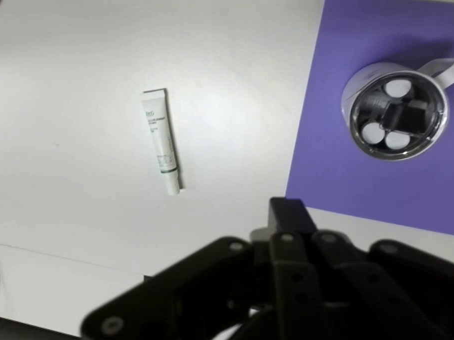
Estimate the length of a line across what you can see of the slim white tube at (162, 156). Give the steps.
Actual span ≈ 14.3 cm
Edges: (152, 90), (169, 194)
Span in the image = √((169 − 152)² + (194 − 90)²) = 105 px
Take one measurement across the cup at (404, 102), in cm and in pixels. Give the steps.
Actual span ≈ 8.8 cm
Edges: (402, 65), (408, 158)
Span in the image = √((408 − 402)² + (158 − 65)²) = 93 px
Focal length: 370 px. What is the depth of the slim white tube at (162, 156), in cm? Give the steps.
Distance from the camera = focal length × actual span / span in the image = 370 × 14.3 / 105 = 50.4 cm
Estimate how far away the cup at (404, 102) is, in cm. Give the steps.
Distance from the camera = focal length × actual span / span in the image = 370 × 8.8 / 93 = 35.0 cm
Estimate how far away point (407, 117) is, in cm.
34.5
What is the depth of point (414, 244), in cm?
48.8
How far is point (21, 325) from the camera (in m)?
0.738
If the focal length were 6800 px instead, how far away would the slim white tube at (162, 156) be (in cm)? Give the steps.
Distance from the camera = focal length × actual span / span in the image = 6800 × 14.3 / 105 = 926.1 cm
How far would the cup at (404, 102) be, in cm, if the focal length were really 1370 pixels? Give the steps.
Distance from the camera = focal length × actual span / span in the image = 1370 × 8.8 / 93 = 129.6 cm
